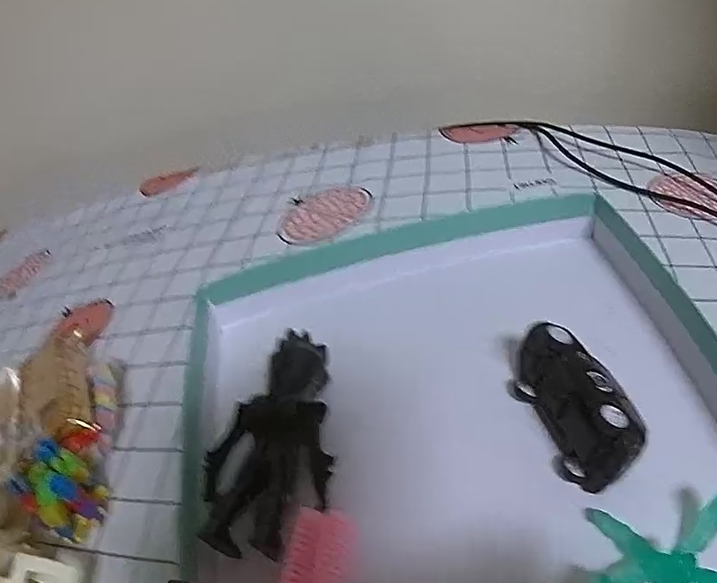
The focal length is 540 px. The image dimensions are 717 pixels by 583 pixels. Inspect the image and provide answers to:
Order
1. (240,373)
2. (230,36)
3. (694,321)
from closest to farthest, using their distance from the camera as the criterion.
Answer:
(694,321)
(240,373)
(230,36)

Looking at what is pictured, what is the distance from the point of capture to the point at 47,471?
0.710ft

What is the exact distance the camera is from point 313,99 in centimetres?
49.4

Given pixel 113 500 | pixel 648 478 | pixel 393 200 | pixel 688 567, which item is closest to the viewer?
pixel 688 567

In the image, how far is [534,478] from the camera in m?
0.196

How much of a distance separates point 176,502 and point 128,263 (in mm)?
239

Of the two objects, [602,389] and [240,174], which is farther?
[240,174]

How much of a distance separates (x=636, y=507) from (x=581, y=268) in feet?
0.480

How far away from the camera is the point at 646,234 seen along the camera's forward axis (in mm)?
301

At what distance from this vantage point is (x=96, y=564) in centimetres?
21.3

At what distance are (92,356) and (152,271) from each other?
0.269 ft

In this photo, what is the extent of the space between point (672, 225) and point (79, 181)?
58.6cm

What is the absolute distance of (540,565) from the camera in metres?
0.168

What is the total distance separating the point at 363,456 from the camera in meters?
0.223

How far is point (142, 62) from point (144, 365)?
0.339 metres

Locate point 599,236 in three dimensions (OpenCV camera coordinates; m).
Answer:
(0.136, -0.037, 0.293)

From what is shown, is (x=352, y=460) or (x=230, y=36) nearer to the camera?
(x=352, y=460)

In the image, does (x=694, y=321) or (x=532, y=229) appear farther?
(x=532, y=229)

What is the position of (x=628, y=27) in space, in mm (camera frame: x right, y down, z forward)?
(220, -249, 397)

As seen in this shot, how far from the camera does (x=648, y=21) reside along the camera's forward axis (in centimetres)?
38.8

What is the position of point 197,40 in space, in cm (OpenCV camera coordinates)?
(-15.6, -24.7, 46.7)

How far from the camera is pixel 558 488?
0.190 meters

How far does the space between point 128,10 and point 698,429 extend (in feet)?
1.864
